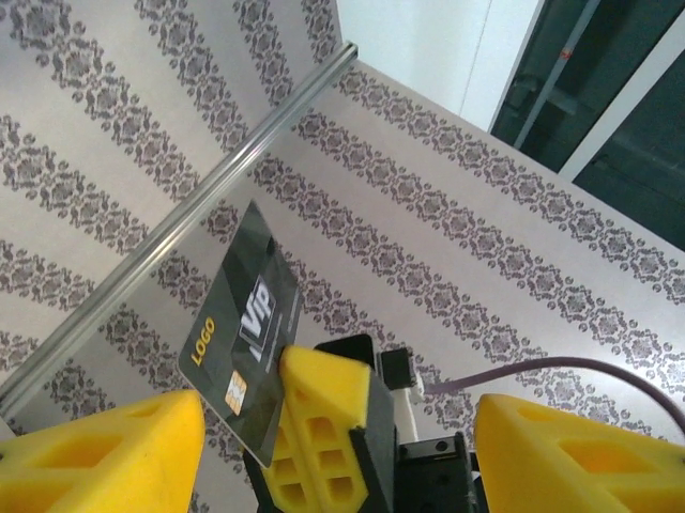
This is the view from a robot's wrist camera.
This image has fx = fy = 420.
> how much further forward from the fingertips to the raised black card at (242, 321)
About 0.043m.
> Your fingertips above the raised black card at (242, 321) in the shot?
No.
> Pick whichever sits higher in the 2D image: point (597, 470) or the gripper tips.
The gripper tips.
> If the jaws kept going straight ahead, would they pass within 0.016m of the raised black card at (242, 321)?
No.
